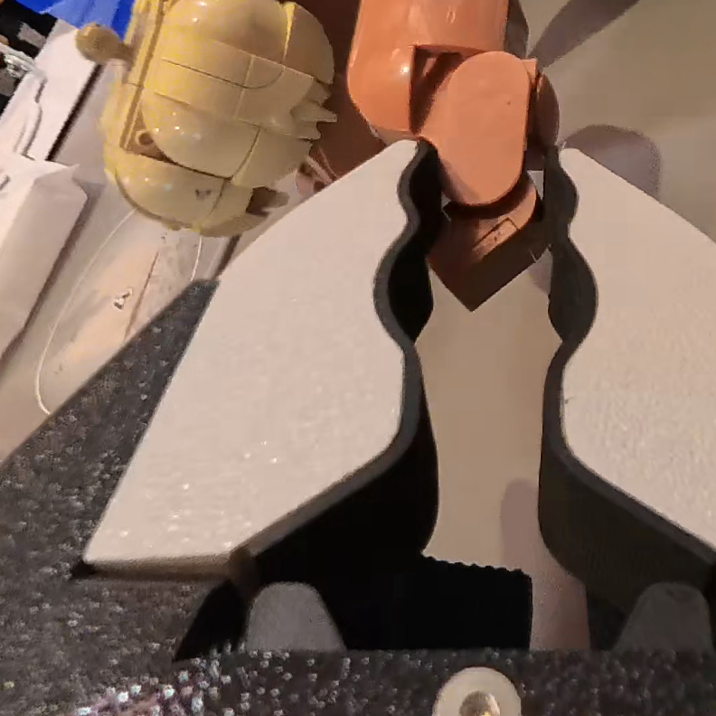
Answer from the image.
[request] The surface at (x=626, y=287): more than 1 inch from the lens or not? (Y/N)
[reply] Y
[request] How far from the camera would you say the surface at (x=573, y=330) is in inches? A rough figure will do.
[reply] 4
[request] I want to know how far the surface at (x=52, y=119) is from the camera. Answer in inches. A rough figure will do.
[reply] 21
[request] Determine whether the surface at (x=479, y=122) is positioned farther from the camera than the surface at (x=579, y=621). (Y/N)
[reply] N
[request] distance from camera to the surface at (x=125, y=128) in inches? A rough figure will do.
[reply] 7
